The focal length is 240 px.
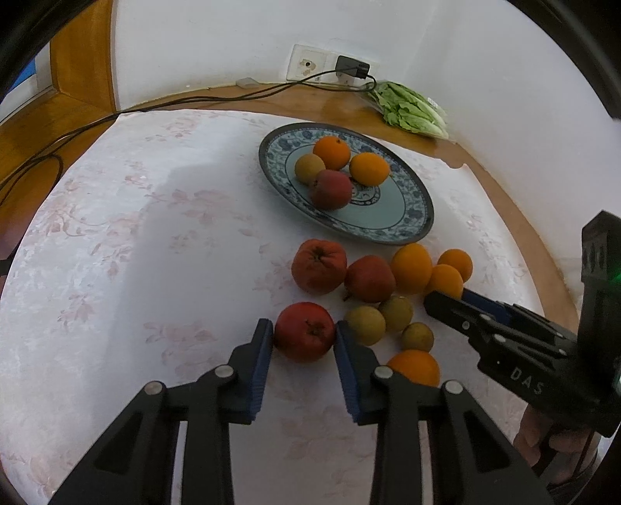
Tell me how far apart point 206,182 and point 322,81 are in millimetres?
438

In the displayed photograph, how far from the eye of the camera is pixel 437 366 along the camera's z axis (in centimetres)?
10.7

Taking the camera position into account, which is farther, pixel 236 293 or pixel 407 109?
pixel 407 109

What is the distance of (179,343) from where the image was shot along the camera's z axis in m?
0.11

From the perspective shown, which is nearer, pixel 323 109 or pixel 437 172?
pixel 437 172

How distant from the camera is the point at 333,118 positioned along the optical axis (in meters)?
0.32

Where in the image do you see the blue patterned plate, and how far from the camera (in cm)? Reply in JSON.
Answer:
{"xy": [403, 217], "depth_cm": 20.3}

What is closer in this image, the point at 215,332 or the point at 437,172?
the point at 215,332

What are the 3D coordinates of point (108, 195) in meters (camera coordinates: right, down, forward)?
(-0.159, -0.057, 0.144)

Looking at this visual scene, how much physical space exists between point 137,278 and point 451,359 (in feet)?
0.74

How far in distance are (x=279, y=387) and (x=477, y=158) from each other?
71.0 cm

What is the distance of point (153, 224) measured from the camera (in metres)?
0.14

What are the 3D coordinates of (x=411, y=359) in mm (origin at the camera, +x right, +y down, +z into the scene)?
(58, 49, 109)

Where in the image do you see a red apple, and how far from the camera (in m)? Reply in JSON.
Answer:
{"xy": [304, 330], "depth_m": 0.105}

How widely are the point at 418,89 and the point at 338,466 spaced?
2.697ft

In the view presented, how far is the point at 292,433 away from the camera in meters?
0.10

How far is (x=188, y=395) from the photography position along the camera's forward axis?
6.8 centimetres

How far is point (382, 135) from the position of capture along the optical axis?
33.4 centimetres

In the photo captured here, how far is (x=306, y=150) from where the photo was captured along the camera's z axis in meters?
0.22
